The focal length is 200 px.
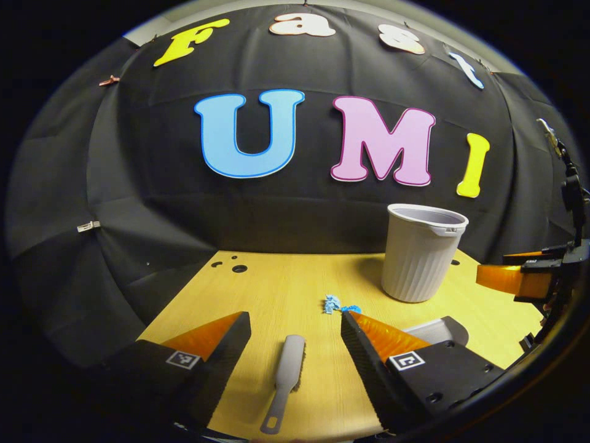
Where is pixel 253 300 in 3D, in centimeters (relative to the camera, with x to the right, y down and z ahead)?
(-11.4, 24.4, 48.9)

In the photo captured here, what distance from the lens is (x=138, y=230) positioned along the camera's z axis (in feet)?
2.060

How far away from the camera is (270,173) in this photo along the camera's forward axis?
23.50 inches

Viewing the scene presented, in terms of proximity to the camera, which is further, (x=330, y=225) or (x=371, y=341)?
(x=330, y=225)

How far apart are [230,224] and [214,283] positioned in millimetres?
253

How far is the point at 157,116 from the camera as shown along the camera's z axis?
0.487 metres

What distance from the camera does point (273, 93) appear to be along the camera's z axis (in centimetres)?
47.6

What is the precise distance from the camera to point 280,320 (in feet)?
1.350

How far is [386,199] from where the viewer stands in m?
0.615

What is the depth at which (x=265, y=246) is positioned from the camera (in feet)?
2.464

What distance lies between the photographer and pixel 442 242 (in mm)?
344

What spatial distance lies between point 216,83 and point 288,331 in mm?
833

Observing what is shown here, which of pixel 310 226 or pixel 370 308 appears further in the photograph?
pixel 310 226

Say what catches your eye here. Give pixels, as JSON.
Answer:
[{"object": "broom", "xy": [286, 380]}]

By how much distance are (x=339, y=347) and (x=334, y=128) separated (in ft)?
2.154

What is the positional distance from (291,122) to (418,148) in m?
0.422

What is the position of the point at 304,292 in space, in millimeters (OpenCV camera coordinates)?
(27, 230, 528)

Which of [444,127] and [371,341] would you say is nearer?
[371,341]
